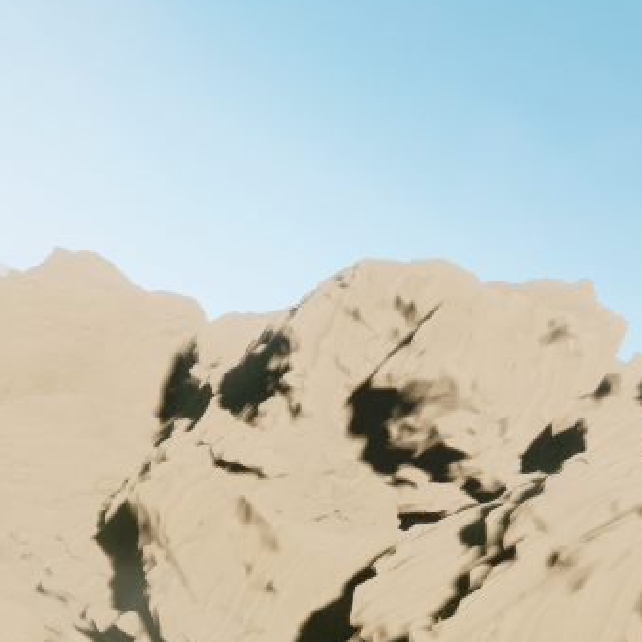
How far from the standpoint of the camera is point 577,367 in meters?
55.1

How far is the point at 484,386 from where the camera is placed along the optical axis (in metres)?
48.2

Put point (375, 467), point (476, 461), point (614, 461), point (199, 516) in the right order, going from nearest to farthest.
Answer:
point (614, 461) < point (199, 516) < point (476, 461) < point (375, 467)

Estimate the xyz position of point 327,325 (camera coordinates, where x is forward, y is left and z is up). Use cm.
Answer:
(4908, -77, -66)

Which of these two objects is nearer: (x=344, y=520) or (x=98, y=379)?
(x=344, y=520)

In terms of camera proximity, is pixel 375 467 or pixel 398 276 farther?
pixel 375 467

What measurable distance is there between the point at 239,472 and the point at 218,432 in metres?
5.15

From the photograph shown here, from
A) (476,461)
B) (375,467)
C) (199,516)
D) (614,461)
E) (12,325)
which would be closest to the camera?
(614,461)

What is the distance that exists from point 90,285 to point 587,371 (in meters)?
59.8

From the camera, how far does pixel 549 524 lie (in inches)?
1365

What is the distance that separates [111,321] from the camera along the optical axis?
257 feet

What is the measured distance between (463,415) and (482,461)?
506cm

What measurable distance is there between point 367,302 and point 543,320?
15.6 meters

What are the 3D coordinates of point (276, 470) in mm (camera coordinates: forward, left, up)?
(48246, 3404, -12148)

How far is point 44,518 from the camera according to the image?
182 feet

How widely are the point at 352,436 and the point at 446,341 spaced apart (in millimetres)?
11968

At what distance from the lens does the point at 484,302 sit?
47440mm

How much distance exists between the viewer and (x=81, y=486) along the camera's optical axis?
58719 mm

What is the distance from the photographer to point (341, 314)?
4897 cm

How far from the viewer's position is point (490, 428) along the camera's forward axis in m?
49.9

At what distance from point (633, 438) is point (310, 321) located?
89.2 feet

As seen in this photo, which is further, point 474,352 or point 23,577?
point 23,577

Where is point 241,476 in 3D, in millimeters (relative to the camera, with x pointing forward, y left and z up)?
(47808, 6033, -12437)
